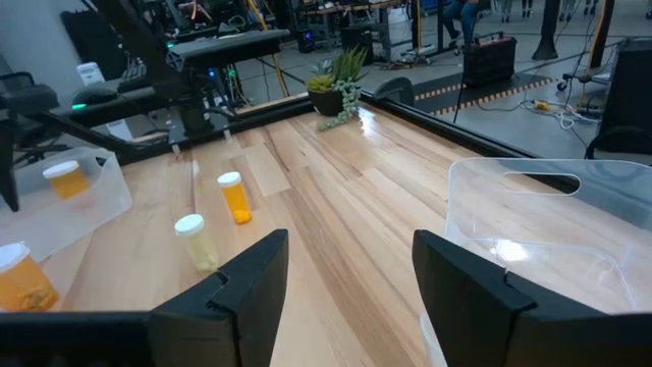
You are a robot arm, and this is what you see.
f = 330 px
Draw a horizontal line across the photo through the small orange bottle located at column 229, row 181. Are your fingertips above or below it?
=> Below.
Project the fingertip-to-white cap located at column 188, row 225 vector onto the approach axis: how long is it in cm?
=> 17.6 centimeters.
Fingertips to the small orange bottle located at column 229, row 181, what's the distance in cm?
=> 29.0 centimeters.
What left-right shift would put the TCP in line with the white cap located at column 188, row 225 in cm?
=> Left by 13.6 centimeters.
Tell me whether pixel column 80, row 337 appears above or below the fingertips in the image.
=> Below.
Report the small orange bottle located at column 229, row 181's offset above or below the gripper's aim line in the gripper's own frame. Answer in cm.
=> Down by 7.1 centimeters.
